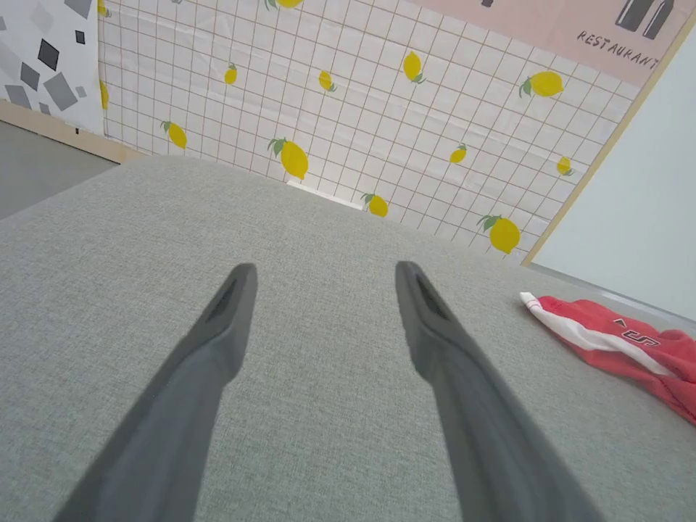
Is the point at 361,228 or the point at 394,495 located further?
the point at 361,228

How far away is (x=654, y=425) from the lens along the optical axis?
0.966 feet

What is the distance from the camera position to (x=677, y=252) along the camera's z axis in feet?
3.747

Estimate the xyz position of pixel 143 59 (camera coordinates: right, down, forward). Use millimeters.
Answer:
(-529, -522, 849)

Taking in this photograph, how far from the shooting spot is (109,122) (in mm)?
955

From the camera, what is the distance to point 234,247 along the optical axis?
1.008 feet

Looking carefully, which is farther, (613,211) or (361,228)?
(613,211)

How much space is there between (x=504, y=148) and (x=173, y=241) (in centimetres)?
81.4

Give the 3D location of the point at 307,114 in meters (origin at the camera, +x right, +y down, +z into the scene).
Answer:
(-0.106, -0.369, 0.884)

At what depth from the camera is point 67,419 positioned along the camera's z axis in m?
0.164

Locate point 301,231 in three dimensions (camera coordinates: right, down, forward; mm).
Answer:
(-49, -30, 364)

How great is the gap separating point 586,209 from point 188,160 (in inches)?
44.26

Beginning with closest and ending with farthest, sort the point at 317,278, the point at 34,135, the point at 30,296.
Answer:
the point at 30,296 → the point at 317,278 → the point at 34,135

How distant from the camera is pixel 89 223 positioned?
0.931 feet

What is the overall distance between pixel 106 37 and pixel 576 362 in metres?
1.162

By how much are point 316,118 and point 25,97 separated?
89.9 centimetres

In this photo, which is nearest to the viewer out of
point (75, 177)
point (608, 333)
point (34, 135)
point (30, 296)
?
point (30, 296)

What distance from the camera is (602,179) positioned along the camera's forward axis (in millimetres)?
1060

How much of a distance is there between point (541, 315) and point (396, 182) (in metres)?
0.649

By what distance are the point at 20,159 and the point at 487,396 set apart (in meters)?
1.297

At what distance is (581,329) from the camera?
341mm

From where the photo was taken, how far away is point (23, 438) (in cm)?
15.2

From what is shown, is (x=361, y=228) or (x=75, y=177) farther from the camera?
(x=75, y=177)
